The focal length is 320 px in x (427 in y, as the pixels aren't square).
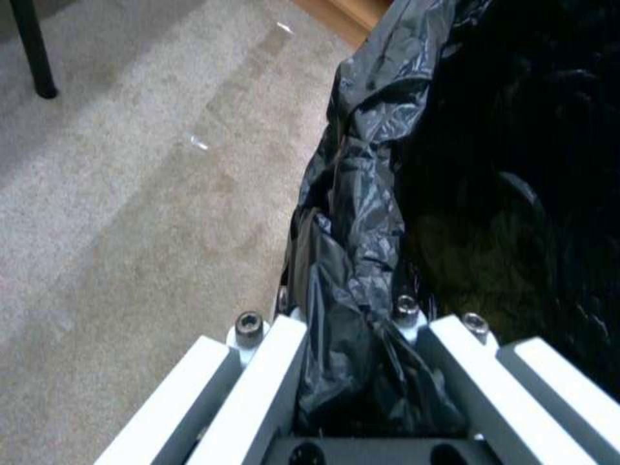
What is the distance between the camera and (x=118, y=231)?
443 millimetres

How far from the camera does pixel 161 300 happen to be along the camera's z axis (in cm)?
42.7

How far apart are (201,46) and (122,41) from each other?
149 mm

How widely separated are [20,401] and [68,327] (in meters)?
0.067

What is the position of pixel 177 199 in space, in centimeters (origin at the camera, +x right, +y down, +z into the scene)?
(-20.8, -3.7, 50.0)

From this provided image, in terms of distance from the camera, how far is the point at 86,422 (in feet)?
1.123

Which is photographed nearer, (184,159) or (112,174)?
(112,174)

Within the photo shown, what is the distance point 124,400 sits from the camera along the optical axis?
1.193 ft

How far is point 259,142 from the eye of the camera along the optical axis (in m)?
0.620

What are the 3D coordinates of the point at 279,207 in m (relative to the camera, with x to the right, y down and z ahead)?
(-0.054, -0.032, 0.569)

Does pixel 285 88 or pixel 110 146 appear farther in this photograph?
pixel 285 88

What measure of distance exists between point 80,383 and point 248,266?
0.770 ft

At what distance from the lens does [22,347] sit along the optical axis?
350 mm

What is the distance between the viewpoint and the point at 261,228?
0.535m

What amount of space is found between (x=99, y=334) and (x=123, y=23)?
1.580 feet

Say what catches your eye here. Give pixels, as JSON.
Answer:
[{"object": "black bag liner", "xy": [362, 194]}]

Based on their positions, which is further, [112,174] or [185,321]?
[112,174]

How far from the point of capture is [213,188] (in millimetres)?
534
